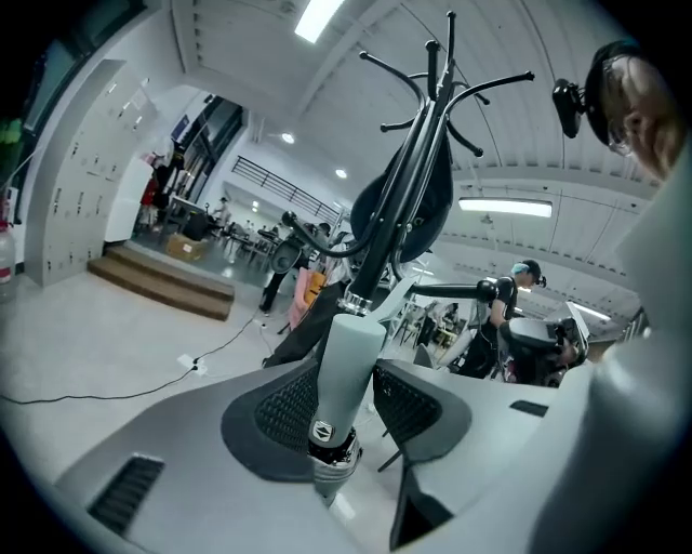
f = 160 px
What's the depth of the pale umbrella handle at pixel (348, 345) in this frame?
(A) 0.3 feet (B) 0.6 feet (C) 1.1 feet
(A) 0.3 feet
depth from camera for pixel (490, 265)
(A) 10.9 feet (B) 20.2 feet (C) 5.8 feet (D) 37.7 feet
(A) 10.9 feet
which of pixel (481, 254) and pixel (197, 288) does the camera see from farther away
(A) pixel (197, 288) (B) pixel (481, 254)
(B) pixel (481, 254)
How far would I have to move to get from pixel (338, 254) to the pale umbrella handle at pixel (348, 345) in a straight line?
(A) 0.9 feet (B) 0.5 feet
(B) 0.5 feet
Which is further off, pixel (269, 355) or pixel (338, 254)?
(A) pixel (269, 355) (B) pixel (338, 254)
(A) pixel (269, 355)
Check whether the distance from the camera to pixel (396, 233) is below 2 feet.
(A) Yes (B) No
(A) Yes
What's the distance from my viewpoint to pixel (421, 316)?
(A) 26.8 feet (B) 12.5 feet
(B) 12.5 feet
